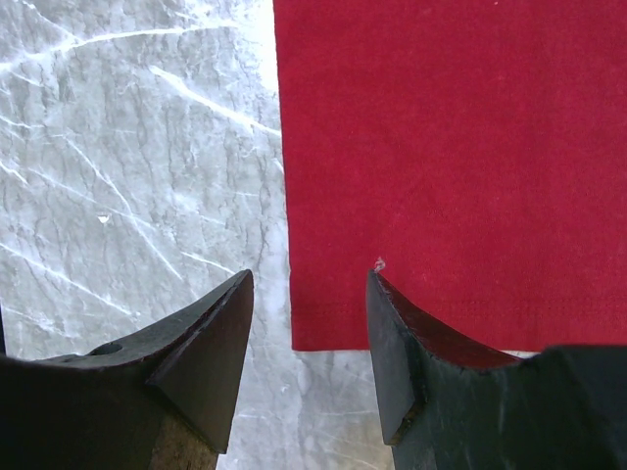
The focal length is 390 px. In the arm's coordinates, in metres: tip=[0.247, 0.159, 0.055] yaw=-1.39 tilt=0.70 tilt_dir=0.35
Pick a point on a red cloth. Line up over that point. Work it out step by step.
Red cloth: pixel (456, 129)
Going straight down, the gripper lands at: (324, 252)
Error right in the picture ≈ 0.061 m
Error up in the picture ≈ 0.059 m
Picture right, in the arm's axes = (cos(yaw), sin(yaw)) = (cos(-1.39), sin(-1.39)) = (0.180, -0.984)
Picture up, in the arm's axes = (-sin(yaw), cos(yaw)) = (0.984, 0.180)
Move = error right * picture right + error up * picture up = 0.061 * (0.180, -0.984) + 0.059 * (0.984, 0.180) = (0.069, -0.049) m
New position = tip + move = (0.247, 0.159) + (0.069, -0.049) = (0.316, 0.110) m
Length of the move = sqrt(0.069^2 + (-0.049)^2) = 0.085 m
Already lined up (within 0.02 m)? 0.085 >= 0.02, so no
